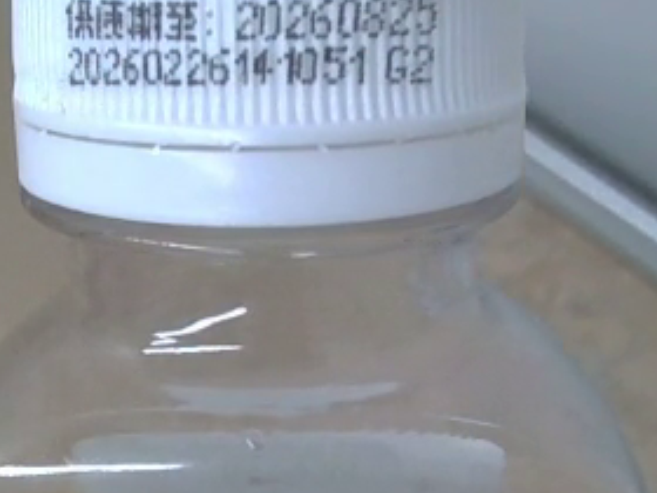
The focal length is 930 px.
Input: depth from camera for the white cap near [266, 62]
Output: I'd estimate 5.9 centimeters.
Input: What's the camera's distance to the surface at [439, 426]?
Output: Approximately 6.8 centimeters.
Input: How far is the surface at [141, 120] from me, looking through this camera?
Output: 6.1 centimeters or so.
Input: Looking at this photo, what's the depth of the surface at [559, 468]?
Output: Depth: 6.8 centimeters.
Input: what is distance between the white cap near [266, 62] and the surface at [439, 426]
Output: Looks like 2.9 centimeters.
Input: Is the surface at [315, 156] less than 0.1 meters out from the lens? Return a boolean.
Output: True
